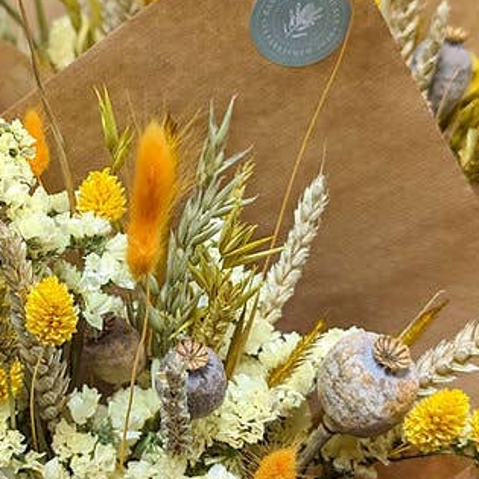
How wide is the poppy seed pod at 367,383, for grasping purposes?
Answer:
0.040 metres
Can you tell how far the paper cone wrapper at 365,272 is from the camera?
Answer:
0.651 metres
